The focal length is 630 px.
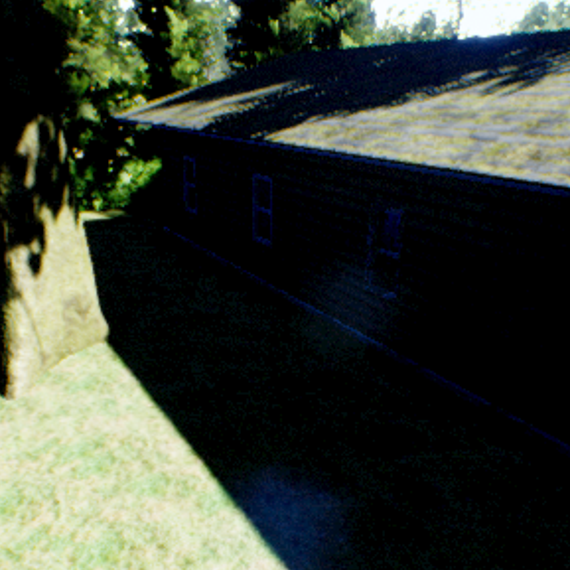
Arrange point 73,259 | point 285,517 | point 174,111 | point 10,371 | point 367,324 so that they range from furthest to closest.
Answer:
point 174,111, point 367,324, point 73,259, point 10,371, point 285,517

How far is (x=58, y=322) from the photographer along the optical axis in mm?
10935

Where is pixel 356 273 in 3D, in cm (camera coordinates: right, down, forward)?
(141, -14, 1249)

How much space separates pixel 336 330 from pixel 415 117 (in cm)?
443

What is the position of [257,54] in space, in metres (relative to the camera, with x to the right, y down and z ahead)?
(-1.12, -9.86, 30.70)

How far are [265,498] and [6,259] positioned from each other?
5.87m

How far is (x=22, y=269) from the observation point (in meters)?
10.3

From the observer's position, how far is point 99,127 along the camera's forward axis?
2664 centimetres

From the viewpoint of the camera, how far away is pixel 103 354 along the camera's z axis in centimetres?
1149

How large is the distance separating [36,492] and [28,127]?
5.75 m

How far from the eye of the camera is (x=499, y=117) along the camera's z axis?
9.51 meters

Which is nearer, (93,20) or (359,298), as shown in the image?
(359,298)

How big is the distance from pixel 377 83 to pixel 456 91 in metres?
3.05

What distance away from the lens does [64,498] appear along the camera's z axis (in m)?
7.05

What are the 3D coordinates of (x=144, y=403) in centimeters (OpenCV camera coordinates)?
(-211, 185, 954)

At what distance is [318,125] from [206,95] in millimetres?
8921

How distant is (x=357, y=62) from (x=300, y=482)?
13534 millimetres

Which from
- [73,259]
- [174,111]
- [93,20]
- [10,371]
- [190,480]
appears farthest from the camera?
[93,20]

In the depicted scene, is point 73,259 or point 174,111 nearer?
point 73,259

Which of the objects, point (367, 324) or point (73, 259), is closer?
point (73, 259)

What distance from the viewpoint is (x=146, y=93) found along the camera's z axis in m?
30.3

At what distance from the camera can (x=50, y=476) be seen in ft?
24.6

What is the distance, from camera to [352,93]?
1428 centimetres
